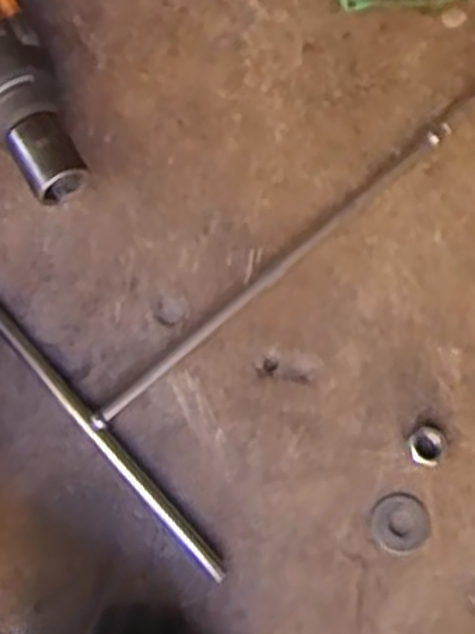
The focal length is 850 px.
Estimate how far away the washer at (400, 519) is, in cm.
42.2
